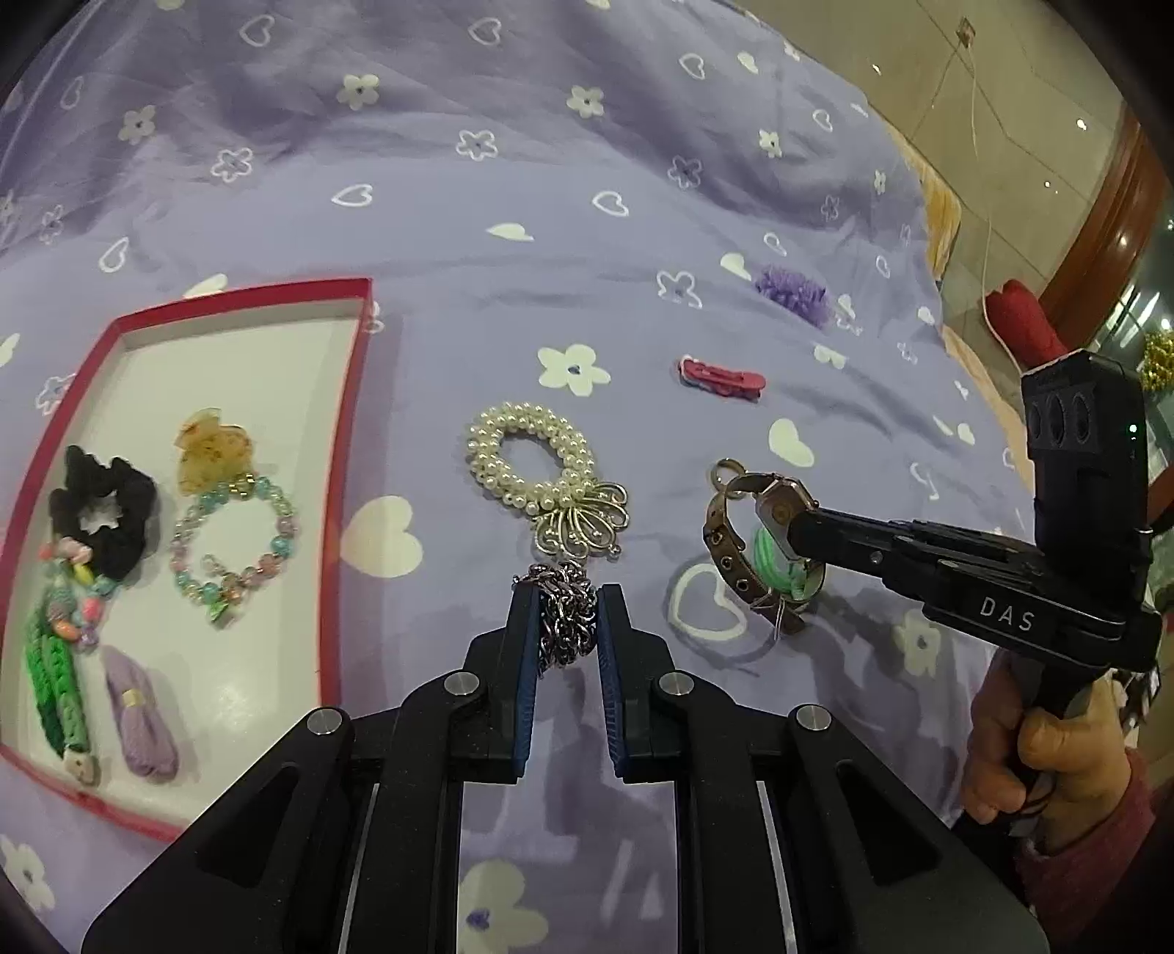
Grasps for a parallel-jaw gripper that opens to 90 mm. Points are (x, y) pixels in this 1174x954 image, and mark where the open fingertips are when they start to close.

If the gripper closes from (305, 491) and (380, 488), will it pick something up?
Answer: Yes

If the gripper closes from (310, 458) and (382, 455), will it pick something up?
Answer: Yes

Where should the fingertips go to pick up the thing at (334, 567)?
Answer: [[320, 460], [371, 457]]

